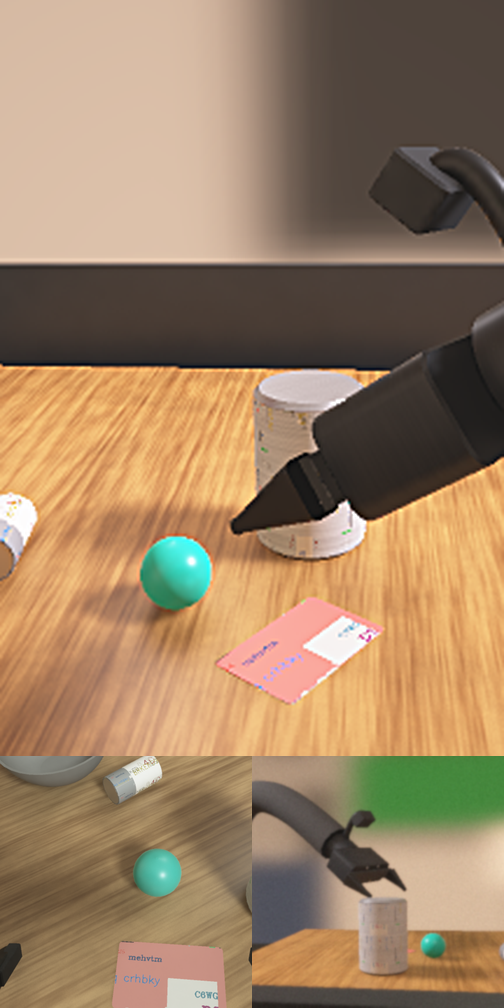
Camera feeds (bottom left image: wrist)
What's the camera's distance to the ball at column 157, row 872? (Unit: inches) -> About 9.7 in.
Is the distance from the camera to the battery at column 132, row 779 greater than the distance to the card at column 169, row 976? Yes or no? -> Yes.
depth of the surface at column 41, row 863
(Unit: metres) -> About 0.311 m.
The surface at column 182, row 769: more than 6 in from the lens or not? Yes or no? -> Yes.
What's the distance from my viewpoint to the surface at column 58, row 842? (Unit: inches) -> About 12.8 in.
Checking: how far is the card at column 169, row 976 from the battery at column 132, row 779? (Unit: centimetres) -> About 20.9 cm.
